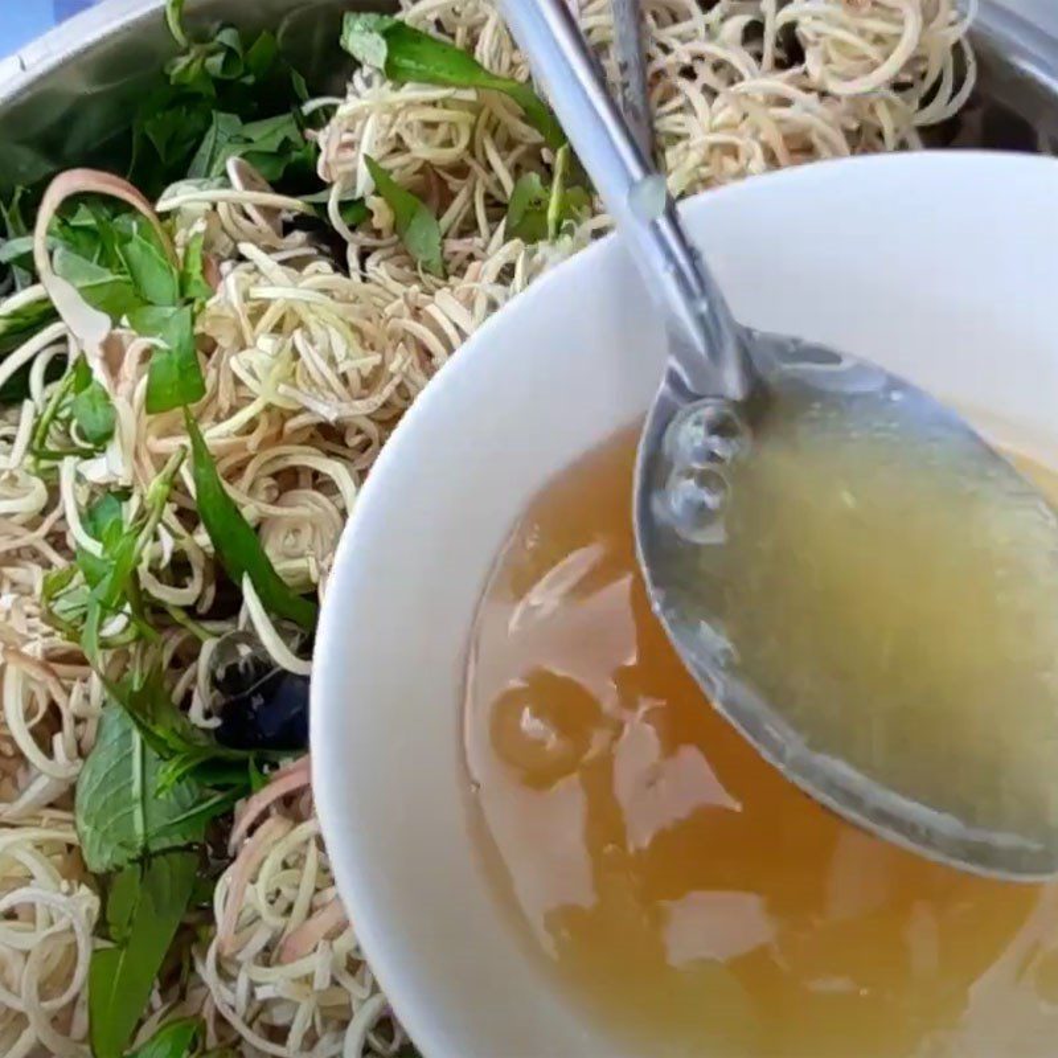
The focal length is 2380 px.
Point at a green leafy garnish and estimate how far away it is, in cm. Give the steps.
Position in the image: (240, 538)
Edges: (184, 411), (306, 628)
Apparent size = sqrt((306 - 184)^2 + (628 - 411)^2) = 249 px
Real size: about 4.4 cm
Distance = focal length * real size / apparent size = 2380 * 4.4 / 249 = 42.1 cm
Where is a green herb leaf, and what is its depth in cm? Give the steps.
Position in the image: (437, 65)
Edges: (344, 25), (561, 126)
Apparent size = sqrt((561 - 344)^2 + (126 - 25)^2) = 239 px
Real size: about 4.6 cm
Distance = focal length * real size / apparent size = 2380 * 4.6 / 239 = 45.8 cm
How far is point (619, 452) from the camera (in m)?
0.41
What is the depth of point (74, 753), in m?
0.43
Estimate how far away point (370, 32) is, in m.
0.46
